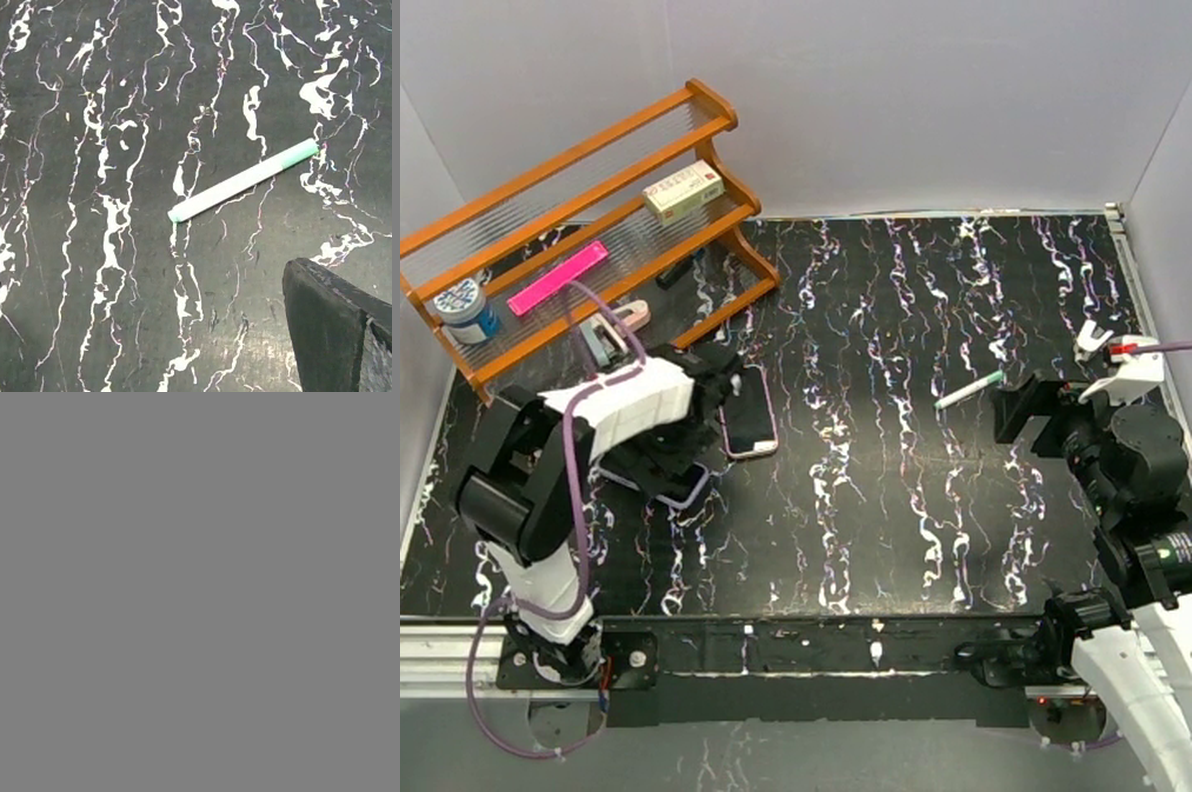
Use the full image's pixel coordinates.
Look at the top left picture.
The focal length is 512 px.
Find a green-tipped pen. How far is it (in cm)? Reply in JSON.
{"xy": [241, 183], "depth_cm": 38.7}
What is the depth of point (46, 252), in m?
0.415
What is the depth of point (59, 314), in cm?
38.9
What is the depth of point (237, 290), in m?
0.360
